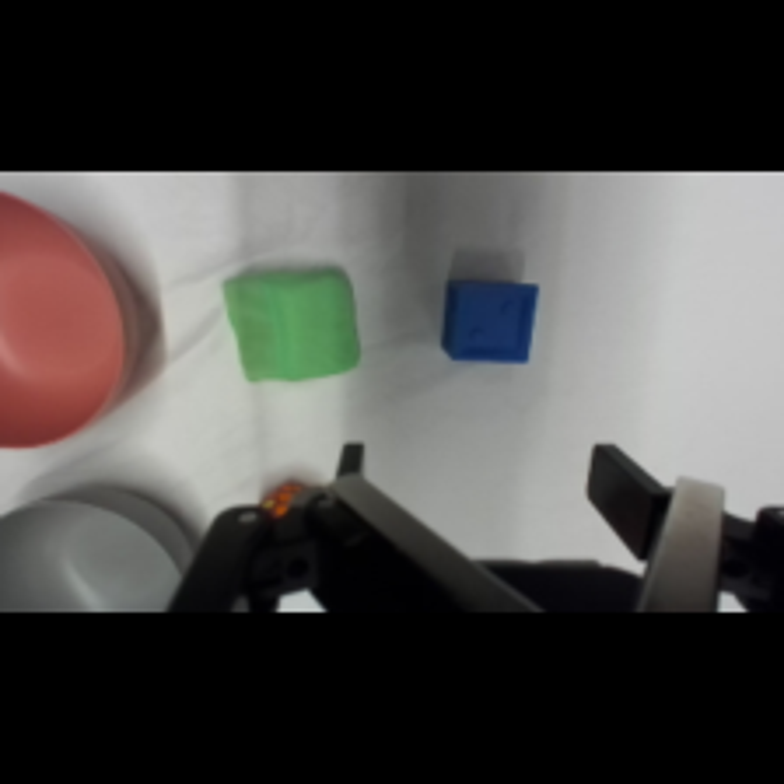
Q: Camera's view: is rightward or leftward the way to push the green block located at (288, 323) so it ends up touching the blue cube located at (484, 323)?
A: rightward
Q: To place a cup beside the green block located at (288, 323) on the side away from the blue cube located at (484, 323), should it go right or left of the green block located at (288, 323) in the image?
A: left
